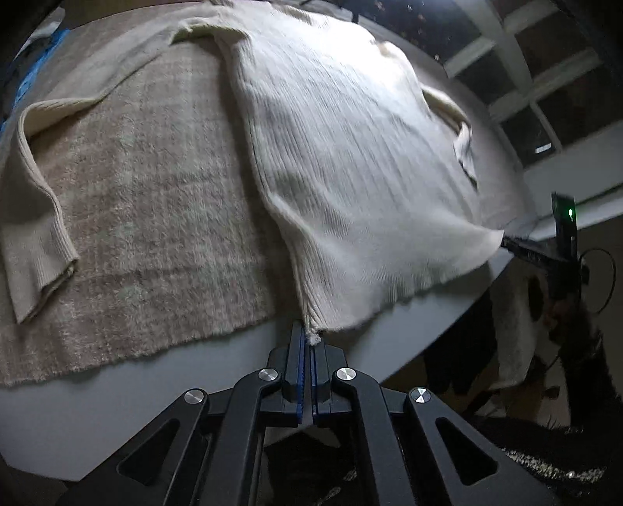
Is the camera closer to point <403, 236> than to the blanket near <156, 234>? no
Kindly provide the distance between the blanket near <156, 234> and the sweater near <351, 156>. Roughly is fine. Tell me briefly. Straight line: 179 millimeters.
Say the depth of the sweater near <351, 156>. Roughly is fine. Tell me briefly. It's roughly 210 millimeters from the lens.
